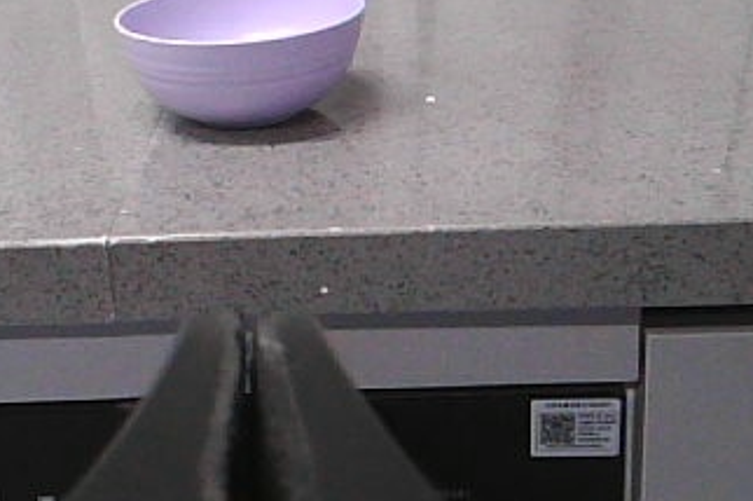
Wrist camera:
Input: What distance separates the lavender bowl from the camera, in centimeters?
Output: 55.0
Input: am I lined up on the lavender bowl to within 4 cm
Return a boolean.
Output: False
